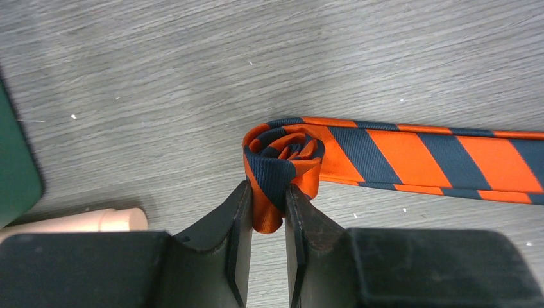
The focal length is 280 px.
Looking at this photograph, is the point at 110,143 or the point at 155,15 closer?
the point at 155,15

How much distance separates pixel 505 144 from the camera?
0.17 meters

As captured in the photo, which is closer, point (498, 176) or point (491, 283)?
point (491, 283)

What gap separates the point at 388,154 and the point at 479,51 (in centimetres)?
7.9

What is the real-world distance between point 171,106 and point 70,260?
0.16 meters

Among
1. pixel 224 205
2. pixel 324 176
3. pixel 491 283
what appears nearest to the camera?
pixel 491 283

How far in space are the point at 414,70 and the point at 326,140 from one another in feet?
0.22

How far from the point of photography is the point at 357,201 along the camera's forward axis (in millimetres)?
198

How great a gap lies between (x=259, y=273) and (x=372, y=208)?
0.338 ft

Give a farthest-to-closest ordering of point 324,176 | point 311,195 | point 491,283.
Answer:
point 324,176 > point 311,195 > point 491,283

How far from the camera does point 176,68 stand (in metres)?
0.18

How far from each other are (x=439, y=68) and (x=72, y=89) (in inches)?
9.29

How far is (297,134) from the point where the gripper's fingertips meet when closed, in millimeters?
40

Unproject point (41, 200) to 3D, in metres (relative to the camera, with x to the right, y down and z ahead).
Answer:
(-0.179, 0.036, 0.213)

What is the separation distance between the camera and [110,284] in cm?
3.1

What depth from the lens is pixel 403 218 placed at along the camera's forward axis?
200 millimetres

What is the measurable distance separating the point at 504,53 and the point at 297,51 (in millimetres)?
122

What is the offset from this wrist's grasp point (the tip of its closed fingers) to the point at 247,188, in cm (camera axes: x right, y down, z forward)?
(-0.8, -0.2, -1.6)

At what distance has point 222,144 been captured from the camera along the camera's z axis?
0.623 feet

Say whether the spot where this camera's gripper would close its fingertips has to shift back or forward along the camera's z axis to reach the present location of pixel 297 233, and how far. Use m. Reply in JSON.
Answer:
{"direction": "back", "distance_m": 0.062}

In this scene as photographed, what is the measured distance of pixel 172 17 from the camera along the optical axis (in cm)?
16.6

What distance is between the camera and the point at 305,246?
0.237 ft

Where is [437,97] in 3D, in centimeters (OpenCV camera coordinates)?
(10.3, -3.6, 17.2)

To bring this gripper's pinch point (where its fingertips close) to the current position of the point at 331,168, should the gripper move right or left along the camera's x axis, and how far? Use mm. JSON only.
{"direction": "right", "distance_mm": 43}

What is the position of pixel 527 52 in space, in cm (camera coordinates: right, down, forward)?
(14.9, -6.0, 16.1)

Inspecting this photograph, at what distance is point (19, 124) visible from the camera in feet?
0.63

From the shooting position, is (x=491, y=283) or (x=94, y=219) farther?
(x=94, y=219)
